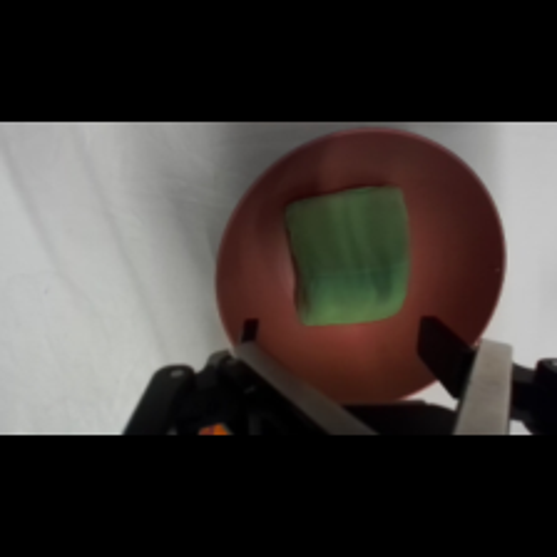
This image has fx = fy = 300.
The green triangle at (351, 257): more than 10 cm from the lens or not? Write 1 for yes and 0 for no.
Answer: 1
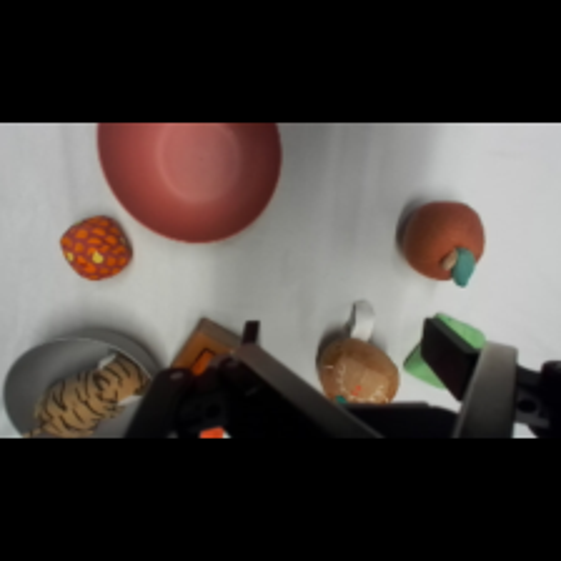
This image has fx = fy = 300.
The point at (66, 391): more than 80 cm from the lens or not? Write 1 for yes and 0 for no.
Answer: 0
